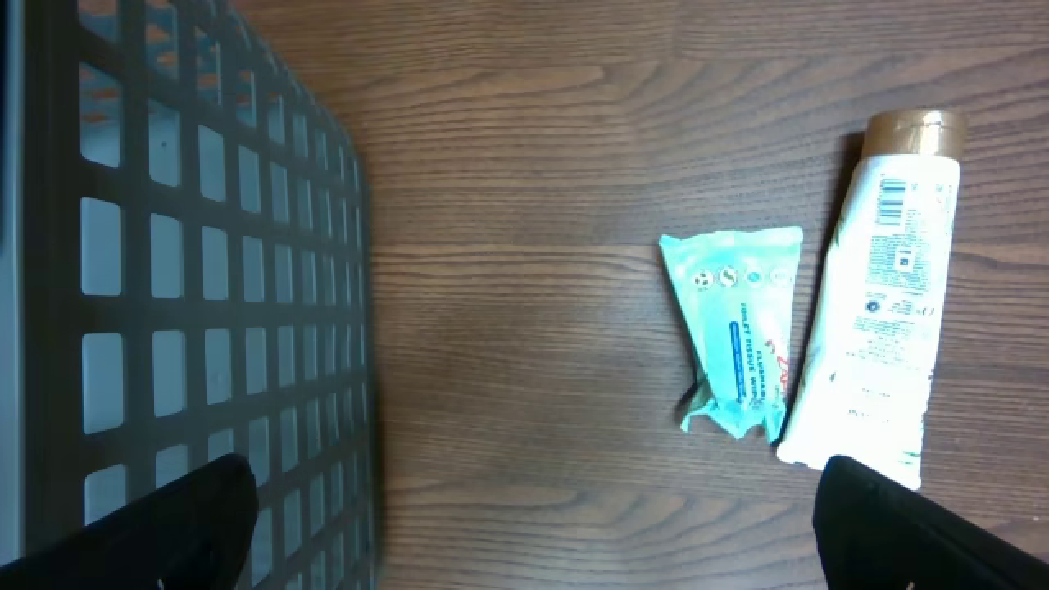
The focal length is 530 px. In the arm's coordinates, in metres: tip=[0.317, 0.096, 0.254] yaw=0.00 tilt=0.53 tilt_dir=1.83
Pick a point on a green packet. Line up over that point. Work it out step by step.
Green packet: at (730, 267)
Going straight down, the gripper lands at: (583, 371)
Offset right in the picture ≈ 0.087 m
Offset up in the picture ≈ 0.066 m
Picture right, in the arm's axes = (cos(yaw), sin(yaw)) = (cos(0.00), sin(0.00)) = (1.000, 0.000)
Picture up, in the arm's axes = (-sin(yaw), cos(yaw)) = (0.000, 1.000)
Move = offset right * picture right + offset up * picture up = 0.087 * (1.000, 0.000) + 0.066 * (0.000, 1.000) = (0.087, 0.066) m
New position = tip + move = (0.317, 0.096) + (0.087, 0.066) = (0.404, 0.162) m
Distance to move = sqrt(0.087^2 + 0.066^2) = 0.109 m
Lined up to begin with (within 0.02 m)? 0.109 >= 0.02, so no
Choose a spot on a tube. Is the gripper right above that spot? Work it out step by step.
Tube: at (858, 418)
Going straight down, the gripper lands at: (583, 371)
Offset right in the picture ≈ 0.160 m
Offset up in the picture ≈ -0.021 m
Picture right, in the arm's axes = (cos(yaw), sin(yaw)) = (cos(0.00), sin(0.00)) = (1.000, 0.000)
Picture up, in the arm's axes = (-sin(yaw), cos(yaw)) = (0.000, 1.000)
Move = offset right * picture right + offset up * picture up = 0.160 * (1.000, 0.000) + (-0.021) * (0.000, 1.000) = (0.160, -0.021) m
New position = tip + move = (0.317, 0.096) + (0.160, -0.021) = (0.477, 0.075) m
Distance to move = sqrt(0.160^2 + (-0.021)^2) = 0.161 m
Lined up (within 0.02 m)? 0.161 >= 0.02, so no
